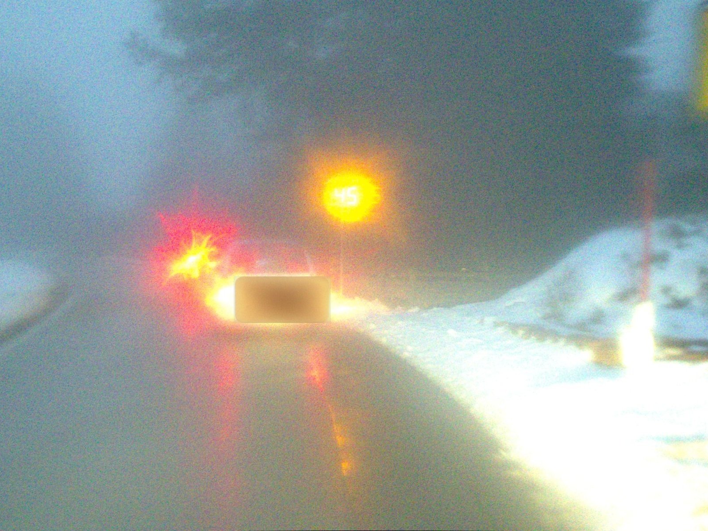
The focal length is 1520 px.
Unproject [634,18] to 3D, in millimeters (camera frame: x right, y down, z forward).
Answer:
(1508, -1319, 8146)

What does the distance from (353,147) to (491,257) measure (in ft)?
26.0

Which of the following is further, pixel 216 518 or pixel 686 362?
pixel 686 362

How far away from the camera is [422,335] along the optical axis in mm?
20287

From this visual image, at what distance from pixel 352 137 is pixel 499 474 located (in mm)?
25406

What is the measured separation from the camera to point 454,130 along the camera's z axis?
2752cm

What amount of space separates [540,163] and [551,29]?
2410 mm

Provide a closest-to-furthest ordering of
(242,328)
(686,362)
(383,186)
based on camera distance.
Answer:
1. (686,362)
2. (242,328)
3. (383,186)

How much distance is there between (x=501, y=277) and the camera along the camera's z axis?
26.9 meters

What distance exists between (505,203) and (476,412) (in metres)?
13.4

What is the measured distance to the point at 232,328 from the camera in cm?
2116

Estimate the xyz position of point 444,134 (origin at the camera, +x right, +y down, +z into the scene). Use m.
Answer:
(1.65, -2.37, 27.65)

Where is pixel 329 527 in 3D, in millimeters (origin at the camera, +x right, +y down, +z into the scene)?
(-126, 1355, 7888)

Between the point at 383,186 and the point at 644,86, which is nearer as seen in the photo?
the point at 644,86

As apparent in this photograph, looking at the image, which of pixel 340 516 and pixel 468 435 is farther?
pixel 468 435

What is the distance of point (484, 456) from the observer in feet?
33.7

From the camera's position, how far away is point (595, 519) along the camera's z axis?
26.2 feet

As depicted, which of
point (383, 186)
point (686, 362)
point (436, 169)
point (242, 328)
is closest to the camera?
point (686, 362)

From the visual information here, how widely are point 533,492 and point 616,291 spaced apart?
11419 millimetres

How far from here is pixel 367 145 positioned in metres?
34.2

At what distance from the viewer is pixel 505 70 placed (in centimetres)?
2727

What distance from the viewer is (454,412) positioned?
1274 centimetres

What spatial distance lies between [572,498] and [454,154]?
17.9 metres
